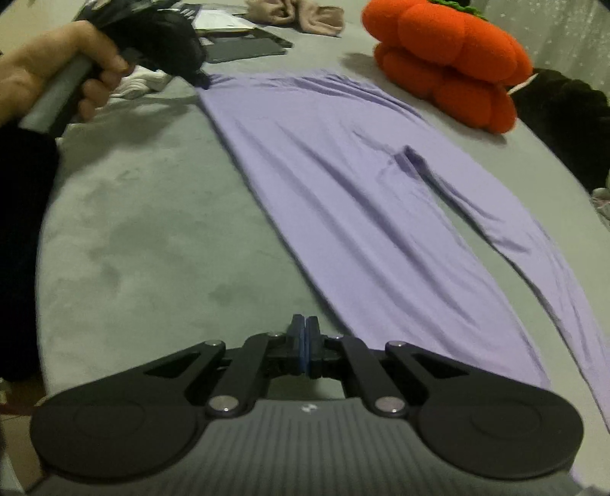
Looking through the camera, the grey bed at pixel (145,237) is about 7.0 inches away.
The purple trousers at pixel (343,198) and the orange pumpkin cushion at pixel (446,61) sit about 15.9 inches from each other.
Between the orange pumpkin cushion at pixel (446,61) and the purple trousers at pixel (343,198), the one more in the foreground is the purple trousers.
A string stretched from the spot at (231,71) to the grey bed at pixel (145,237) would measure 13.5 inches.
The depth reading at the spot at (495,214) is 11.5 inches.
